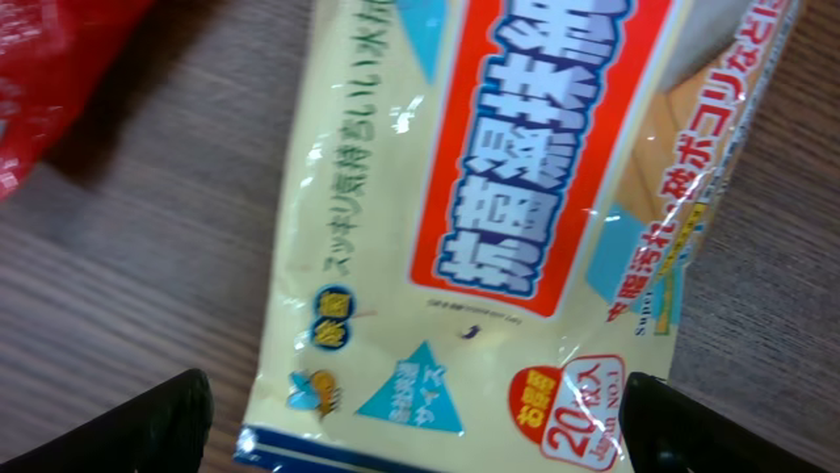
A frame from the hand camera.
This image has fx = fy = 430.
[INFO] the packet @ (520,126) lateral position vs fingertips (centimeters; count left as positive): -2.6
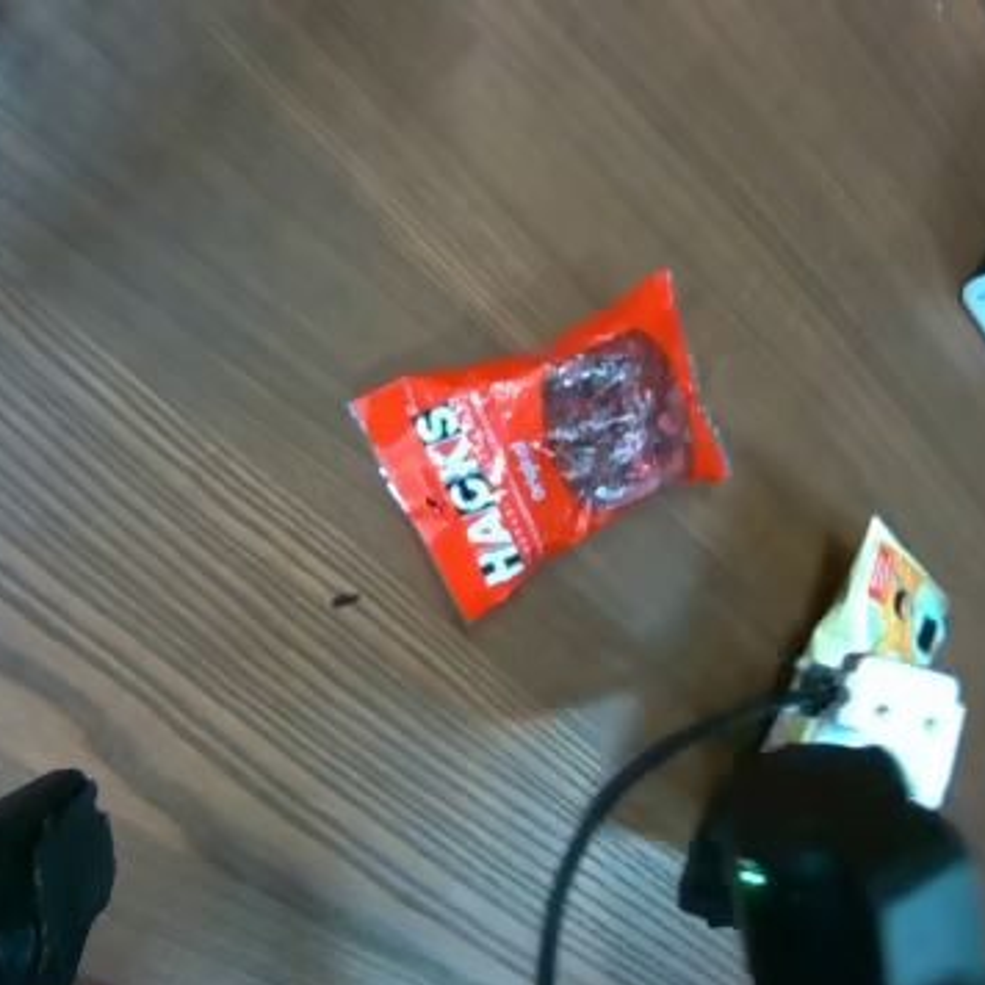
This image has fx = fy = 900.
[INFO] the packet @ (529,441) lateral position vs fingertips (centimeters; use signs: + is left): 1.4
